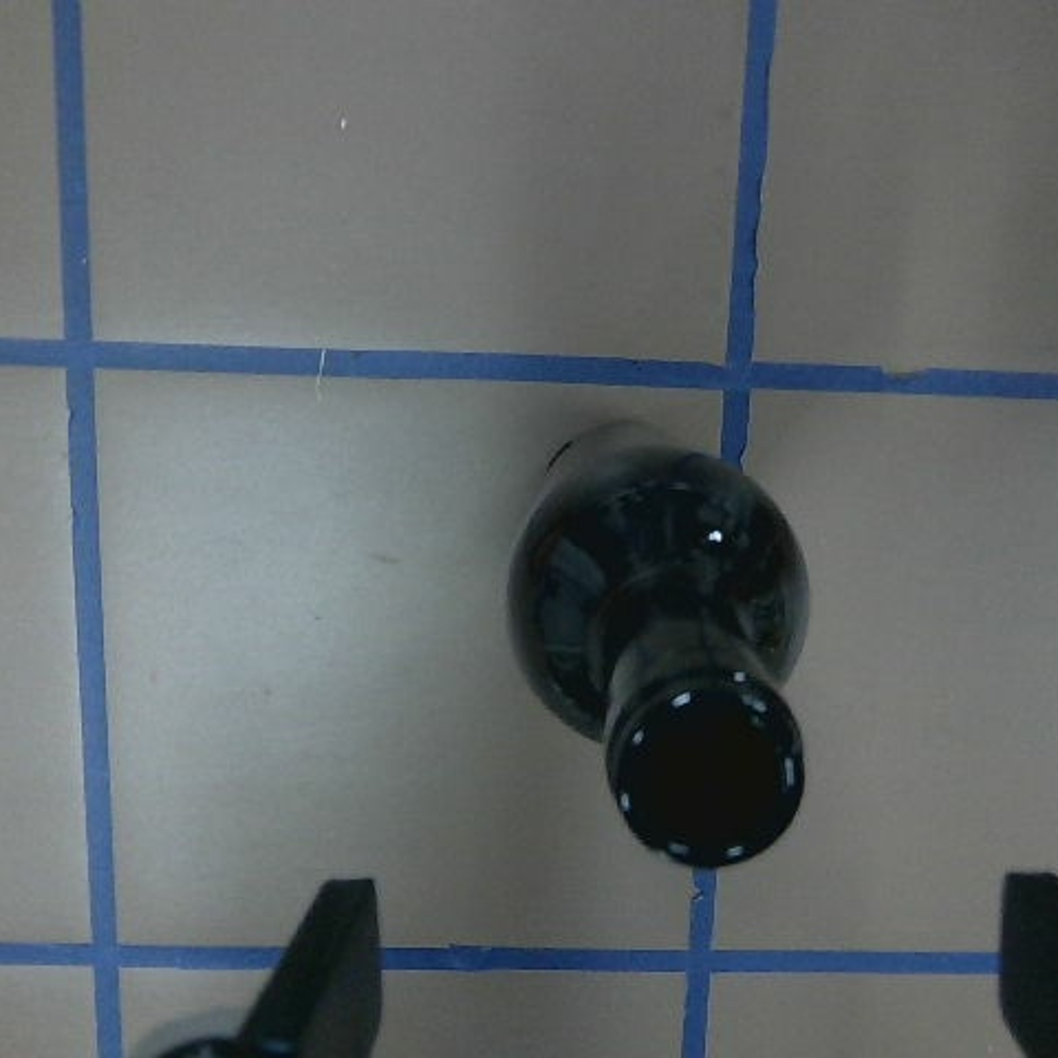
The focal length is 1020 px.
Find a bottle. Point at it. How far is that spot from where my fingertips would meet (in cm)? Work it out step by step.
Where the fingertips would meet: pixel (682, 898), depth: about 16.0 cm
Bottle: pixel (657, 578), depth: about 20.8 cm
Ahead = object depth - fingertip depth = 20.8 - 16.0 = 4.8 cm
Right of the fingertips: about -0.1 cm
Down from the fingertips: about -4.8 cm
Straight-line distance = sqrt(ahead^2 + right^2 + down^2) = sqrt(4.8^2 + (-0.1)^2 + (-4.8)^2) = 6.8 cm
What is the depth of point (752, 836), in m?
0.14
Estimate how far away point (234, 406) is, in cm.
37.4
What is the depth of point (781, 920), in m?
0.42
